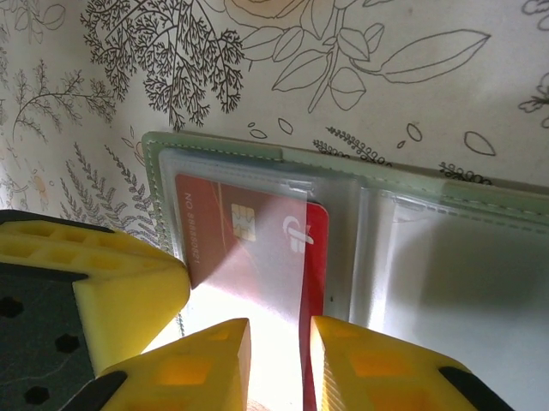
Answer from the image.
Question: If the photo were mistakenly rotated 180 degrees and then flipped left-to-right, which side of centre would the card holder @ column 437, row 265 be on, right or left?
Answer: right

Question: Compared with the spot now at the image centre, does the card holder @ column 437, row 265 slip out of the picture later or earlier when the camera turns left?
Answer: earlier

